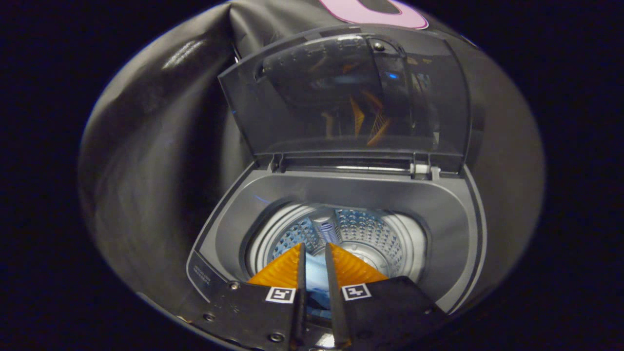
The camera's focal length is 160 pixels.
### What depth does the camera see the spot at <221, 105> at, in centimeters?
30 cm.

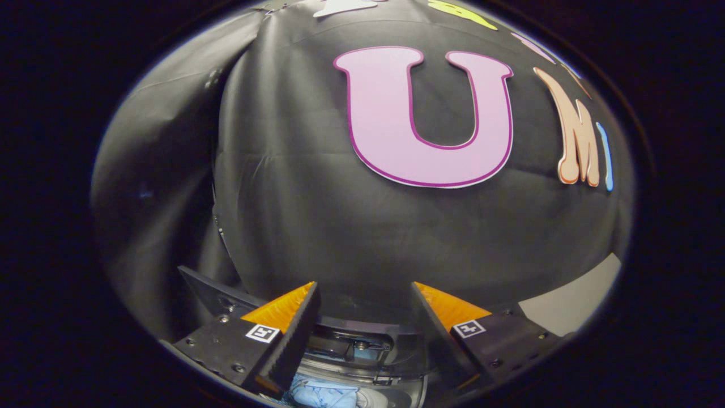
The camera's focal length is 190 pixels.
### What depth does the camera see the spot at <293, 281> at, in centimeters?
28 cm.

